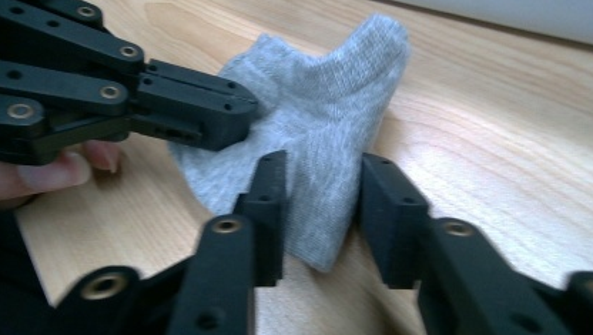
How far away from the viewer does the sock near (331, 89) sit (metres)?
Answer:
Roughly 0.098 m.
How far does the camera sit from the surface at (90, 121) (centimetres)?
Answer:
Roughly 9.4 cm.
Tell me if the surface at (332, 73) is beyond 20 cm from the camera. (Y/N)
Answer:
N.
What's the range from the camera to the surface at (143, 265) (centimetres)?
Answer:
Roughly 12.1 cm.
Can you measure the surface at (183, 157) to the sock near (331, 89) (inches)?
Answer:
Roughly 2.3 in.
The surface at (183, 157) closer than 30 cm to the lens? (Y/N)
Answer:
Y.
